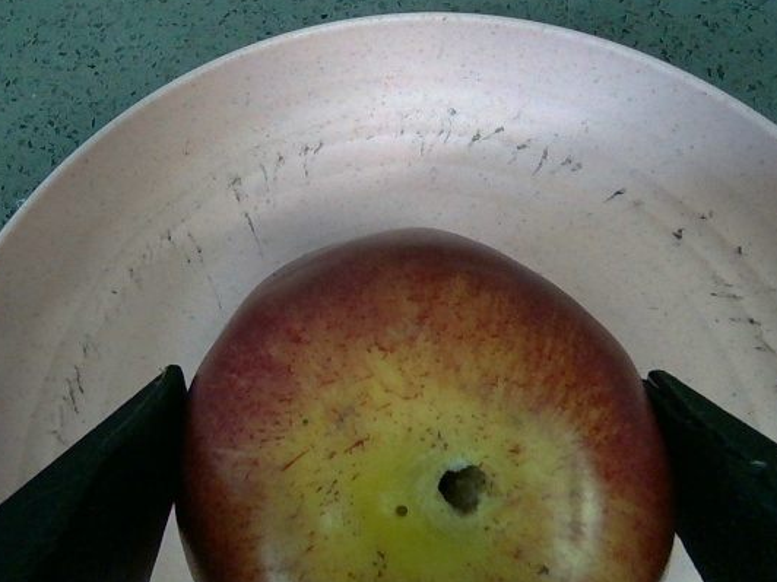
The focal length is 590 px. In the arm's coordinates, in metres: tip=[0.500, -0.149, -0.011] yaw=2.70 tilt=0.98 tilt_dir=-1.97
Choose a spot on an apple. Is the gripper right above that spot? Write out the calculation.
Apple: pixel (421, 431)
Where the gripper would land: (404, 390)
Gap right in the picture ≈ 0.001 m
Gap up in the picture ≈ -0.013 m
Picture right, in the arm's axes = (cos(yaw), sin(yaw)) = (cos(2.70), sin(2.70)) = (-0.904, 0.427)
Picture up, in the arm's axes = (-sin(yaw), cos(yaw)) = (-0.427, -0.904)
Move = gap right × picture right + gap up × picture up = 0.001 × (-0.904, 0.427) + (-0.013) × (-0.427, -0.904) = (0.005, 0.012) m
Goal = tip + move = (0.500, -0.149) + (0.005, 0.012) = (0.505, -0.137) m
Distance to move = √(0.005² + 0.012²) = 0.013 m
Lined up (within 0.02 m)? 0.013 < 0.02, so yes
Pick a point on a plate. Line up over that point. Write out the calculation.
Plate: pixel (551, 143)
Where the gripper would land: (404, 390)
Gap right in the picture ≈ 0.042 m
Gap up in the picture ≈ 0.074 m
Picture right, in the arm's axes = (cos(yaw), sin(yaw)) = (cos(2.70), sin(2.70)) = (-0.904, 0.427)
Picture up, in the arm's axes = (-sin(yaw), cos(yaw)) = (-0.427, -0.904)
Move = gap right × picture right + gap up × picture up = 0.042 × (-0.904, 0.427) + 0.074 × (-0.427, -0.904) = (-0.070, -0.049) m
Goal = tip + move = (0.500, -0.149) + (-0.070, -0.049) = (0.430, -0.198) m
Distance to move = √((-0.070)² + (-0.049)²) = 0.085 m
Lined up already (within 0.02 m)? 0.085 ≥ 0.02, so no
